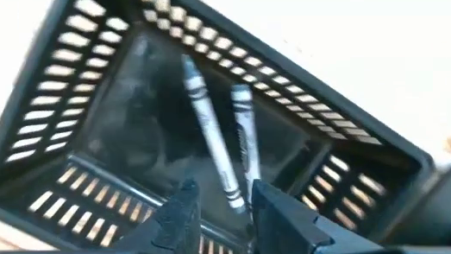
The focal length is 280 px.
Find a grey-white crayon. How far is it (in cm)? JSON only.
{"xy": [193, 79], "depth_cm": 14.6}
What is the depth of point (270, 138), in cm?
15.8
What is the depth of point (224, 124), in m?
0.15
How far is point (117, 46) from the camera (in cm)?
14.1
